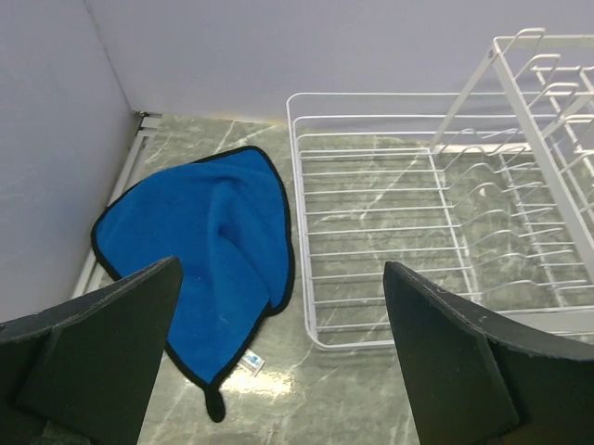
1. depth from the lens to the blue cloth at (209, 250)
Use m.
The depth is 0.425 m.
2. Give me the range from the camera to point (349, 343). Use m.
Depth: 0.421 m.
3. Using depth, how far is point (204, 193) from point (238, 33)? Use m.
That's roughly 0.212 m.
